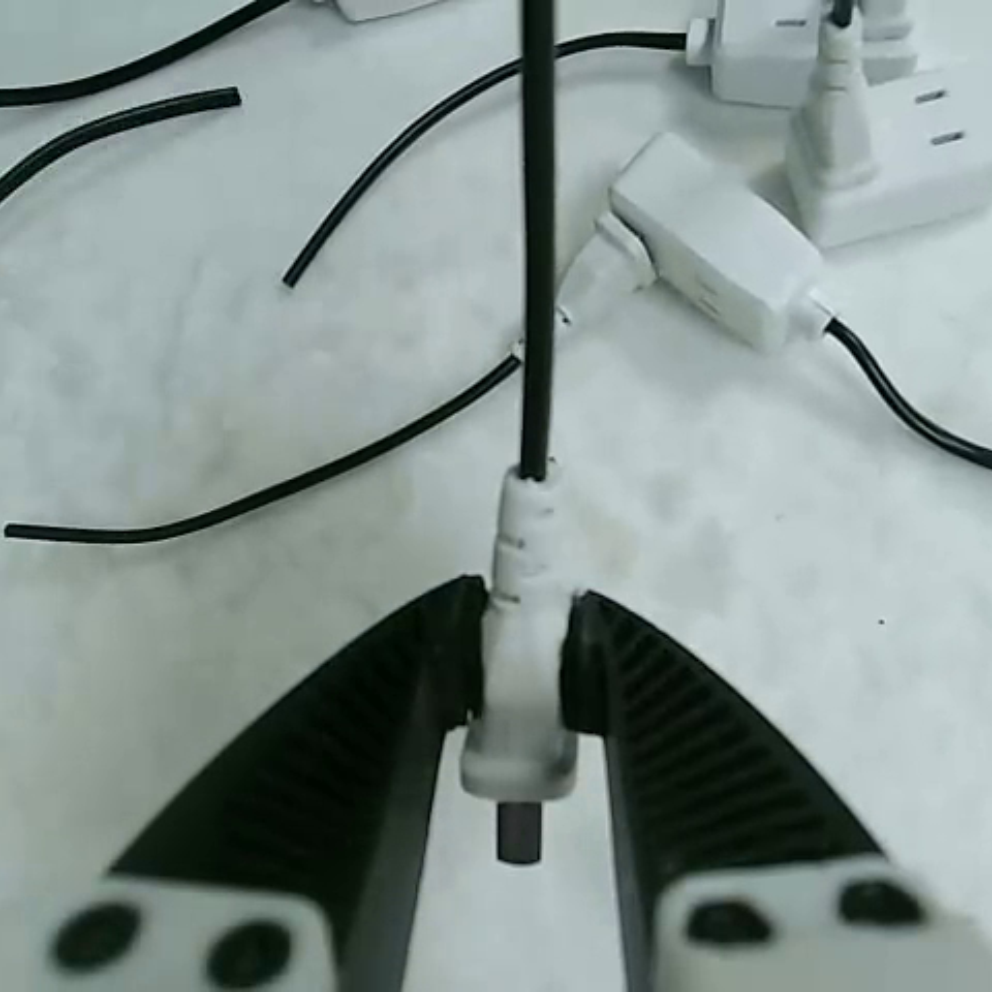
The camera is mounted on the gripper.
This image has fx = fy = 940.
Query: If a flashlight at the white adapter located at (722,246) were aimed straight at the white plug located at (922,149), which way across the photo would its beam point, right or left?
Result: right
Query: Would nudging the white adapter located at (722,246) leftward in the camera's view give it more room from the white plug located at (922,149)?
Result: yes
